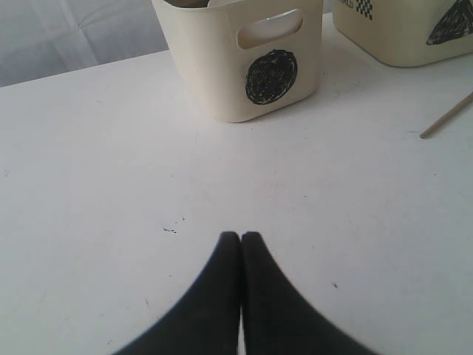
Can you tell how far the black scribbled circle located at (271, 75) is from the camera? Say it as you would aloud. Answer: forty-two centimetres
I need the width of the black scribbled circle located at (271, 75). Say it as you would aloud. Answer: seven centimetres
Depth reading at the circle bin located at (242, 78)? Say it as you would aloud. Answer: forty-one centimetres
From this vantage point, how far off is the chopstick? Say it as you would aloud. Answer: forty-one centimetres
